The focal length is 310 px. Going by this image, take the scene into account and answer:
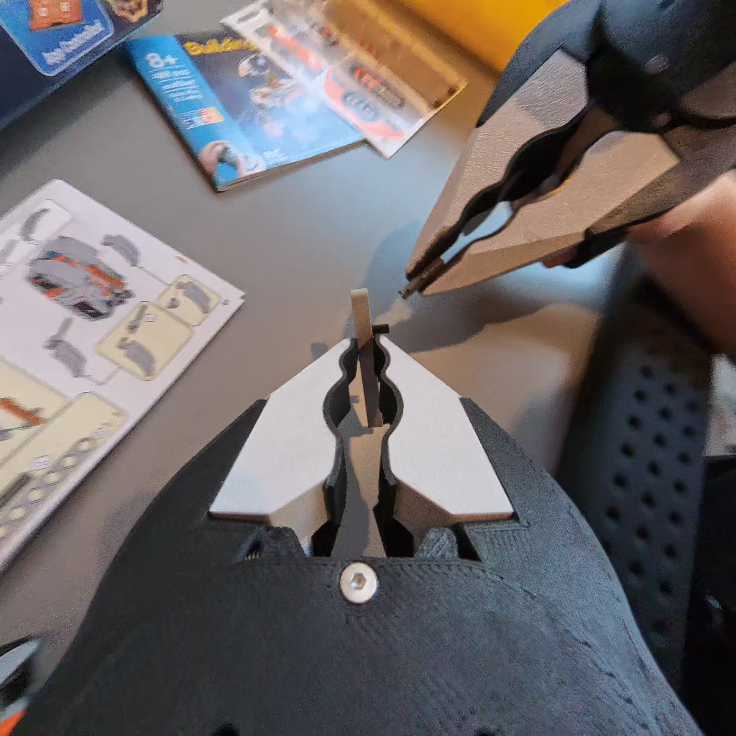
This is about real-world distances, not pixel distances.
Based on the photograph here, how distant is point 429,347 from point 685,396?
7.74 inches

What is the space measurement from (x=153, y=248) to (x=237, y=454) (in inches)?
6.67

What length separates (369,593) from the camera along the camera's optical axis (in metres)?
0.050

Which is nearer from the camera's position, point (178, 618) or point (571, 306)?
point (178, 618)

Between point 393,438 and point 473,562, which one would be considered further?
point 393,438

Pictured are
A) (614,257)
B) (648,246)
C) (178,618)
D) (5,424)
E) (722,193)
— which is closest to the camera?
(178,618)

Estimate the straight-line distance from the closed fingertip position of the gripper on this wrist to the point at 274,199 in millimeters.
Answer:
133

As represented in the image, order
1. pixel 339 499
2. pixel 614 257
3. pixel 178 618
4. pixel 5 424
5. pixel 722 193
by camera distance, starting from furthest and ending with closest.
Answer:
1. pixel 614 257
2. pixel 722 193
3. pixel 5 424
4. pixel 339 499
5. pixel 178 618

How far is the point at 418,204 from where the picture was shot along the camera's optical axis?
24.1 cm

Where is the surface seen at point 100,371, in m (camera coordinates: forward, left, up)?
(0.159, 0.138, -0.002)

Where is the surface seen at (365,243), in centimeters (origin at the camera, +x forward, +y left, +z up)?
(22.1, 0.2, 8.9)

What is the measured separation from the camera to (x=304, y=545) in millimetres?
75

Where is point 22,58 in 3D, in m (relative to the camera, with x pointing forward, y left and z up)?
(0.157, 0.175, 0.157)

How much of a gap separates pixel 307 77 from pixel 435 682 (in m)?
0.342

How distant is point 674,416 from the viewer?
221 millimetres

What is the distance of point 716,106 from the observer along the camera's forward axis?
0.110 metres

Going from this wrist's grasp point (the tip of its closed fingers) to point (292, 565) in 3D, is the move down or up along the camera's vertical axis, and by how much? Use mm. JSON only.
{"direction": "down", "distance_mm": 48}

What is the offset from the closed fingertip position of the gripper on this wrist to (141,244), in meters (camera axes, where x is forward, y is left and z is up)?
(0.029, 0.133, 0.058)

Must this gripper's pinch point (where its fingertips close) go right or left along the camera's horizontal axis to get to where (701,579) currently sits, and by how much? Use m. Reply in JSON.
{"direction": "right", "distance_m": 0.220}

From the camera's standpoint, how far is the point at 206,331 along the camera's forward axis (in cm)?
17.8

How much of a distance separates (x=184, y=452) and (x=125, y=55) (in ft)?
0.879

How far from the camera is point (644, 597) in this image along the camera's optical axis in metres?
0.179

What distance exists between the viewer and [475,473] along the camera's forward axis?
0.072m

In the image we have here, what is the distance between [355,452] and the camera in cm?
18.2

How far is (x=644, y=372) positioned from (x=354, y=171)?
261 millimetres

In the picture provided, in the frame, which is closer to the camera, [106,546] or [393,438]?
[393,438]

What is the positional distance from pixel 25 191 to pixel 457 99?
0.329 metres
